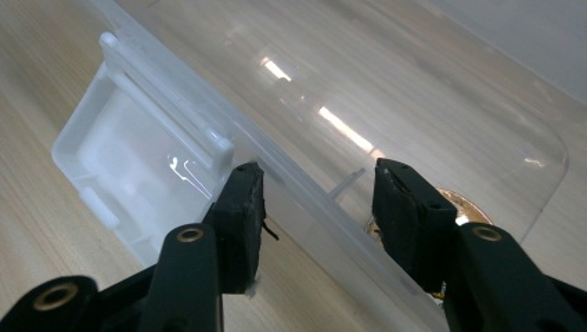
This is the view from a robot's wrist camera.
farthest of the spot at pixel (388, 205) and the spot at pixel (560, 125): The spot at pixel (560, 125).
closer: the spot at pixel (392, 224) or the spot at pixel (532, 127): The spot at pixel (392, 224).
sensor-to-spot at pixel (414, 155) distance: 194 millimeters.
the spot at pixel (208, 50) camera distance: 218 millimeters.
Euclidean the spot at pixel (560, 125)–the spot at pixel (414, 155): 109 millimeters.
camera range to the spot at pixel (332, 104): 206 millimeters.
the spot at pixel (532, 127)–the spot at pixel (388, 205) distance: 182 millimeters.
